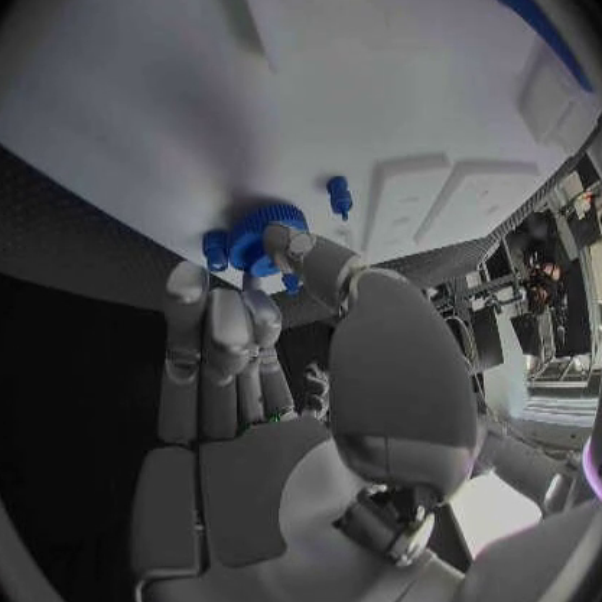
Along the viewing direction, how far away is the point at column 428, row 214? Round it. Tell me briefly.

Looks like 15 cm.

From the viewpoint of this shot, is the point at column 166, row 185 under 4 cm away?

No

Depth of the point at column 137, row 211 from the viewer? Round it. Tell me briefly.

About 9 cm from the camera.

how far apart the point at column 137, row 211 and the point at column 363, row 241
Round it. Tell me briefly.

Around 20 cm, point to point.

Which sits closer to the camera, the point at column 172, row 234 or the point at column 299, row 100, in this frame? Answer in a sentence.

The point at column 299, row 100 is closest.

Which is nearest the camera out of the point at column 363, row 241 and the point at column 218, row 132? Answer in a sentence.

I'd say the point at column 218, row 132.

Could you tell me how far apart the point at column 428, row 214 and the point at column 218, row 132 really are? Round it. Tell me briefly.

About 17 cm apart.

